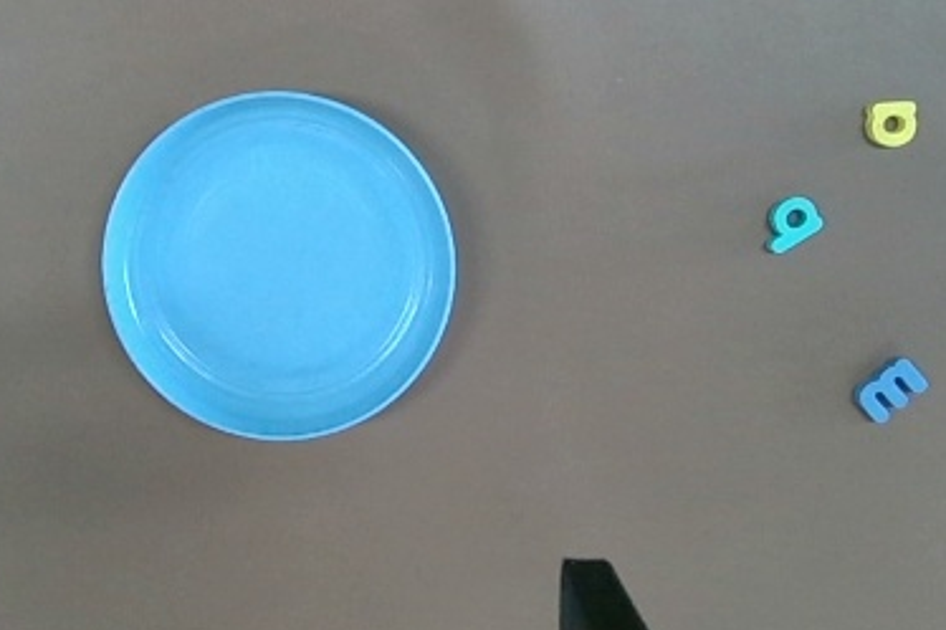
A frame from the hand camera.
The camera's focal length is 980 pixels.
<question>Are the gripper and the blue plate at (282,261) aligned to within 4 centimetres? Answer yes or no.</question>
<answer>yes</answer>
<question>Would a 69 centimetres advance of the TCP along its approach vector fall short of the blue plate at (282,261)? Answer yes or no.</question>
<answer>no</answer>
